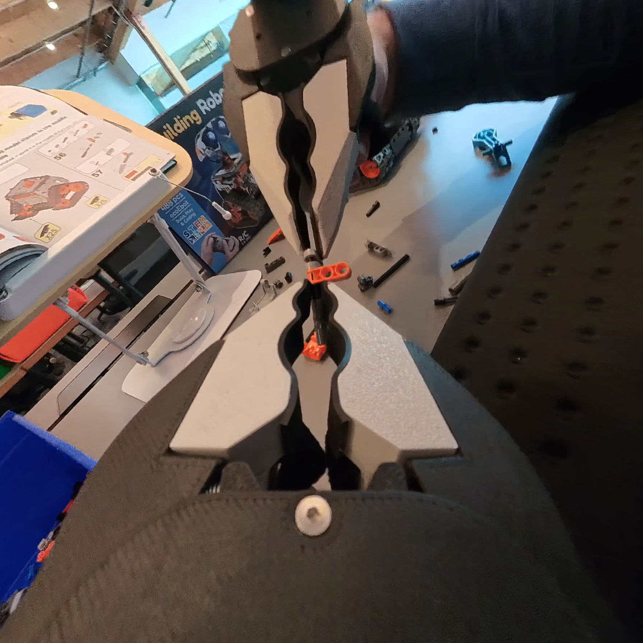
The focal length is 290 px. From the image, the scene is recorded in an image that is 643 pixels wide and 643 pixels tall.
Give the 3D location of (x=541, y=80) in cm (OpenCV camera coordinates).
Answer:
(18.3, -20.1, 24.1)

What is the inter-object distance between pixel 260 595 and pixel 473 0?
342 millimetres

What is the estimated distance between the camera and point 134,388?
1.292ft

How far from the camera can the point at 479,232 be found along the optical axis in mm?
264

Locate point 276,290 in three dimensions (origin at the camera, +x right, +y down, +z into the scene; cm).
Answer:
(-5.8, -4.0, 36.9)

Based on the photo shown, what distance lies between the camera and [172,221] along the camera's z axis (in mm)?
453

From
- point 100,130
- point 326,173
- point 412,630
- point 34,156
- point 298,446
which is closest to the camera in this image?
point 412,630

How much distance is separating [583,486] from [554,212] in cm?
18.2

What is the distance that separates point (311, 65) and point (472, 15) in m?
0.155

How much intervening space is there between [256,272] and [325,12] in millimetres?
315

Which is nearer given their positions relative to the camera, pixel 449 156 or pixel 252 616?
pixel 252 616

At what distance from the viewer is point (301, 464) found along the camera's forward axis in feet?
0.673

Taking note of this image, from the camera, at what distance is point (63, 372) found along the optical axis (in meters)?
1.644

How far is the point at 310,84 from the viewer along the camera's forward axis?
0.507 feet

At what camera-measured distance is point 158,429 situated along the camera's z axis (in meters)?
0.067

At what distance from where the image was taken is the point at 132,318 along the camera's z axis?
1.996ft

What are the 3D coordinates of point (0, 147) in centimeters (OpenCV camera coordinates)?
(-35.9, -19.4, 31.3)

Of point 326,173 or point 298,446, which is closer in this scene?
point 326,173

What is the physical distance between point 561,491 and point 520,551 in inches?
3.97

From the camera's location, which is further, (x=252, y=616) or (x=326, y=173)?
(x=326, y=173)

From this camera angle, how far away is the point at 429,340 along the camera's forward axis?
218 mm

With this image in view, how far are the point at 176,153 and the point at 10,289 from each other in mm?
245

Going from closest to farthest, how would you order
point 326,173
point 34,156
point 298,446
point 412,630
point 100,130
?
point 412,630 < point 326,173 < point 298,446 < point 34,156 < point 100,130
